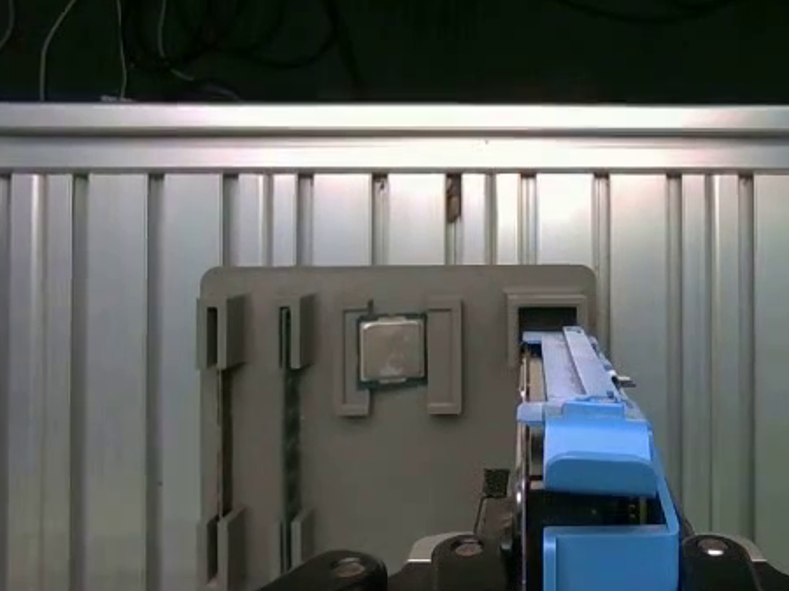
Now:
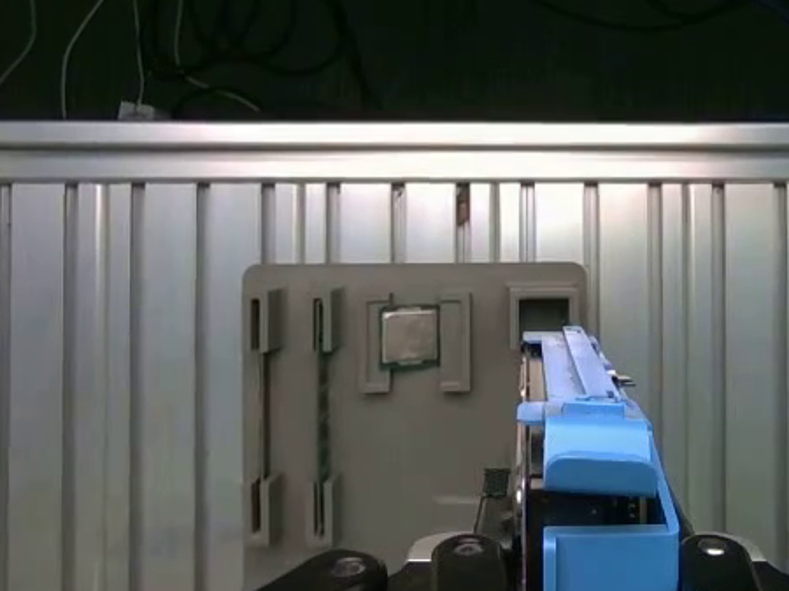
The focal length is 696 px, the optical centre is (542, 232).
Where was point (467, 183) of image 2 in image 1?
[459, 174]
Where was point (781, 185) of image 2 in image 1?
out of view
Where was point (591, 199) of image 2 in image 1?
[601, 192]
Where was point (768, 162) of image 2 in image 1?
out of view
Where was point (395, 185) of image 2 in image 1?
[376, 176]
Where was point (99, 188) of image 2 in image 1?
[35, 179]
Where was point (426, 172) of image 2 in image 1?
[412, 161]
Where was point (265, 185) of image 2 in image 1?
[227, 175]
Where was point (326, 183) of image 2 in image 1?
[298, 173]
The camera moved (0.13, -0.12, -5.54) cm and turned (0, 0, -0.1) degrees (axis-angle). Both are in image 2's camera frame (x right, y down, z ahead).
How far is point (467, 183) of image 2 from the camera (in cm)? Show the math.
Same point in image 1: (459, 174)
Lens distortion: small
Without the rotation = (459, 174) rotated by (0, 0, 0.1) degrees = (459, 174)
Disparity in y = 174 − 183 = -9 px, too small to triangulate
Estimated depth ≈ 43.3 cm
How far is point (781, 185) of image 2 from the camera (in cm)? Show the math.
Same point in image 1: out of view, so can't triangulate
Estimated depth ≈ 44.2 cm
